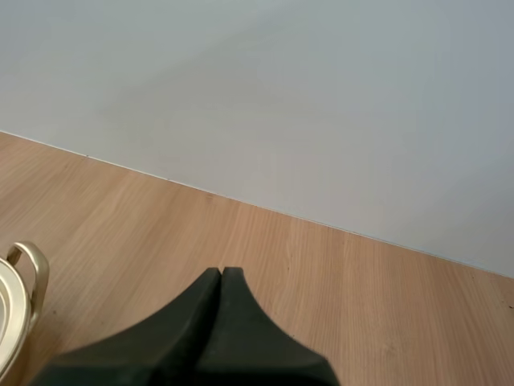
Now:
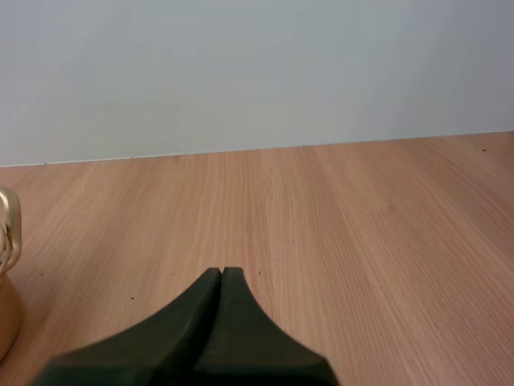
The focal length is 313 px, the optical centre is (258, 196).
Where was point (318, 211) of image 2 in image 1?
[319, 330]
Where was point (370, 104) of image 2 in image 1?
[416, 219]
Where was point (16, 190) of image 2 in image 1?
[53, 185]
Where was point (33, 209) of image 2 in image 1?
[64, 218]
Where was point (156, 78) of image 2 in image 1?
[213, 127]
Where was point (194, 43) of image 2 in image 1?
[262, 111]
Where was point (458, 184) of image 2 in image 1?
[466, 346]
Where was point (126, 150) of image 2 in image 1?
[165, 172]
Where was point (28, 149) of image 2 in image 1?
[75, 141]
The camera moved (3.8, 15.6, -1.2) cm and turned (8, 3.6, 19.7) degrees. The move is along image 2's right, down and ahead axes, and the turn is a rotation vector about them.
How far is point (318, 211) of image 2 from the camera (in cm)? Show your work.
Match in image 1: (319, 330)
Lens distortion: small
Corrected for the turn = (319, 330) rotated by (-8, -3.6, -19.7) degrees = (354, 354)
Parallax in y = 354 - 211 = 143 px
Pixels from centre = 354 - 196 = 158 px
Depth = (focal length × move down - pixels from centre × move ahead) / parallax = (313 × 15.6 - 158 × (-1.2)) / 143 = (4882.8 - (-189.6)) / 143 = 5072.4 / 143 = 35.5 cm
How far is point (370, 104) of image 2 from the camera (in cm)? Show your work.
Match in image 1: (416, 219)
Lens distortion: small
Corrected for the turn = (416, 219) rotated by (-8, -3.6, -19.7) degrees = (399, 211)
Parallax in y = 211 - 104 = 107 px
Pixels from centre = 211 - 196 = 15 px
Depth = (focal length × move down - pixels from centre × move ahead) / parallax = (313 × 15.6 - 15 × (-1.2)) / 107 = (4882.8 - (-18)) / 107 = 4900.8 / 107 = 45.8 cm
